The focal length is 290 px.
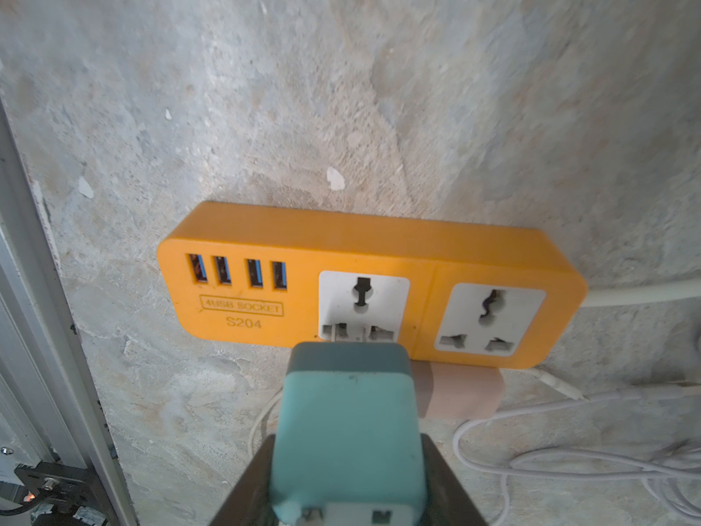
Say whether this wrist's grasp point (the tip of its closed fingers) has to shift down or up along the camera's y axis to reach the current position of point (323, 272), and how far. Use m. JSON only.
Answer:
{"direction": "up", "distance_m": 0.052}

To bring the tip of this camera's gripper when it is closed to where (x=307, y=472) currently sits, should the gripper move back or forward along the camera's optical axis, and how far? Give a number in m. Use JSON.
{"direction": "back", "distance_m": 0.025}

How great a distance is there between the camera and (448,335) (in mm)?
120

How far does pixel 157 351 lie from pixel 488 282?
0.631ft

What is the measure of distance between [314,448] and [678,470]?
12.18 inches

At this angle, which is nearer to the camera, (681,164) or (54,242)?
(681,164)

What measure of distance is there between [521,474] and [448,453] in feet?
0.193

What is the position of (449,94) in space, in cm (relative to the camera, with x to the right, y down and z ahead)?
(3.4, -5.5, 10.7)

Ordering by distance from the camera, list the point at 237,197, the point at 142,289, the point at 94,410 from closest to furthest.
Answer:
the point at 237,197 → the point at 142,289 → the point at 94,410

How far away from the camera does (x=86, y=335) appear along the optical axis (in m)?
0.177

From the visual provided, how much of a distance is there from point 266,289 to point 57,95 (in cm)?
10.4

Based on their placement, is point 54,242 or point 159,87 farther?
point 54,242

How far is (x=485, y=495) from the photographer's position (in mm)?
258

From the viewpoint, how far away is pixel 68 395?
8.12 inches

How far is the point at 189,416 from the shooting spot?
0.217 metres

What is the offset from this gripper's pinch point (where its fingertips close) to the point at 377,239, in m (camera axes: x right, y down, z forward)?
(0.011, -0.063, 0.020)

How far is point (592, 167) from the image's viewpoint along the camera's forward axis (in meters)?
0.117

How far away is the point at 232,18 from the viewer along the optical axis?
0.324ft

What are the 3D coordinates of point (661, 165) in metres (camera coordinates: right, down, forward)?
(0.117, -0.034, 0.115)

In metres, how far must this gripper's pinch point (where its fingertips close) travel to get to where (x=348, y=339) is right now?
0.039

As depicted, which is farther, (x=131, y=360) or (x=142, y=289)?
(x=131, y=360)

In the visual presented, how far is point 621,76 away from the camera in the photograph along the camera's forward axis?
10.2cm

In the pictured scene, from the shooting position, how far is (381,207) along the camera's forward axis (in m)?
0.128

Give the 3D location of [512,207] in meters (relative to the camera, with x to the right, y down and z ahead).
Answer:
(0.067, -0.021, 0.125)

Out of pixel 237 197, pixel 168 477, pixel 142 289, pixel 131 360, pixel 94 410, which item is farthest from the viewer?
pixel 168 477

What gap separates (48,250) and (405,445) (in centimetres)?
19.3

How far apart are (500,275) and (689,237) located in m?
0.094
